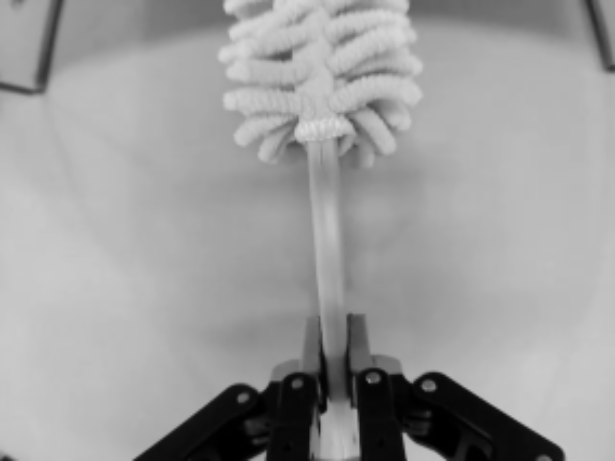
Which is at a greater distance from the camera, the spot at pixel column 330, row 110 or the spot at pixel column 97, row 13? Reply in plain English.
Farther: the spot at pixel column 97, row 13
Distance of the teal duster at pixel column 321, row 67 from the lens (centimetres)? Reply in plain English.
I'd estimate 11.4 cm.
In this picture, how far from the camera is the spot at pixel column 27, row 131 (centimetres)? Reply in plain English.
The camera is 18.8 cm from the spot at pixel column 27, row 131.
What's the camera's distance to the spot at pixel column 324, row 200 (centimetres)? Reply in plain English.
The spot at pixel column 324, row 200 sits about 12.3 cm away.
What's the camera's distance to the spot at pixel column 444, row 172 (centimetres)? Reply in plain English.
Roughly 17.2 cm from the viewpoint.
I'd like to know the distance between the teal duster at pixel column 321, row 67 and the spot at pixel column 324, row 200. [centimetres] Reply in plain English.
It comes to 4.8 cm.
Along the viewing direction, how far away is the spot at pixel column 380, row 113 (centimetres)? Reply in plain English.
About 13.0 cm.
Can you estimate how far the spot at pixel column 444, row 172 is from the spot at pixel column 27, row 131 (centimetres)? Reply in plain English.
I get 28.5 cm.
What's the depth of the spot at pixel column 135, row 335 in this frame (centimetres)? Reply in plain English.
It's about 20.0 cm away.
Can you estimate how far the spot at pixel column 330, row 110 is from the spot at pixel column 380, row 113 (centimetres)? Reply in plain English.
I get 2.5 cm.
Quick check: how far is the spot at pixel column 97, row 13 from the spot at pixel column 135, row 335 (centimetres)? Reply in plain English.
I get 22.3 cm.
